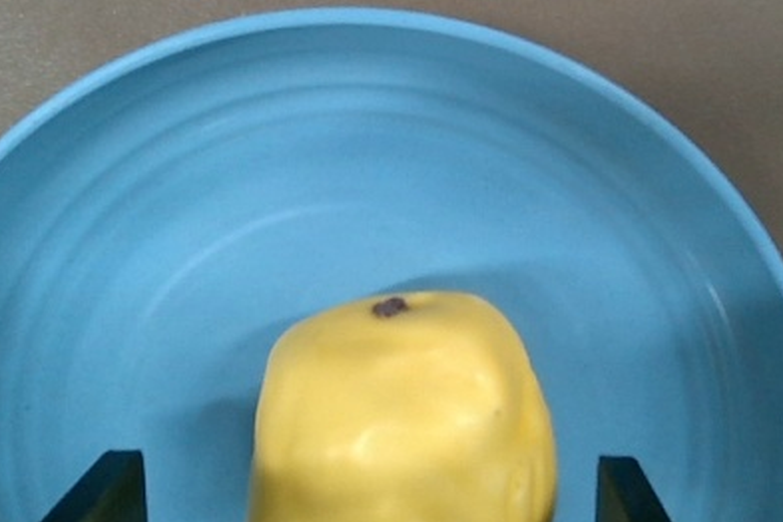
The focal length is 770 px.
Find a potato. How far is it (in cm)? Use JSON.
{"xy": [403, 479], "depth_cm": 13.3}
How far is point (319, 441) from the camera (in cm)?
13.6
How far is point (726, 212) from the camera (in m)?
0.15
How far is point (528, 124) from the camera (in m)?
0.16
